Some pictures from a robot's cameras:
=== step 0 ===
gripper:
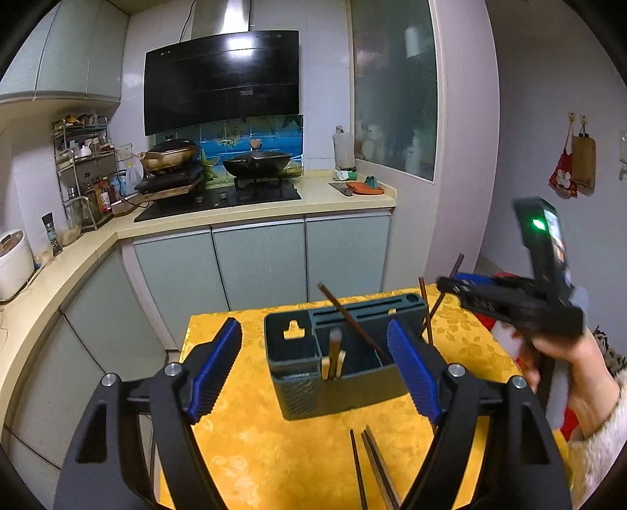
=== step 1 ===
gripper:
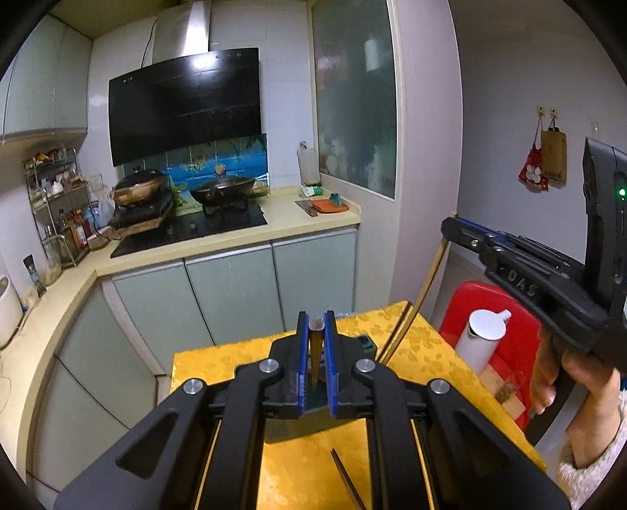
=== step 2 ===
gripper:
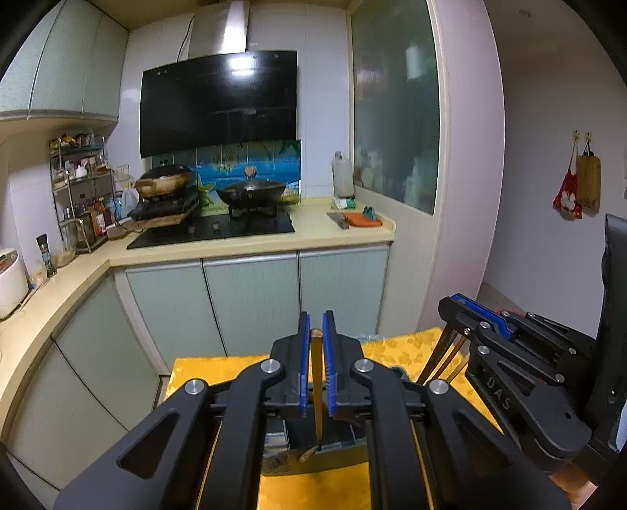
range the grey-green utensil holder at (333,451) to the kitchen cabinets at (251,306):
31.2 in
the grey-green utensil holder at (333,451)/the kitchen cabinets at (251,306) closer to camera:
The grey-green utensil holder
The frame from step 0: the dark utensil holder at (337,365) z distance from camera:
8.2 in
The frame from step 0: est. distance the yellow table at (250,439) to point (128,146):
62.1 in
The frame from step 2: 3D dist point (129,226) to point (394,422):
51.5 in
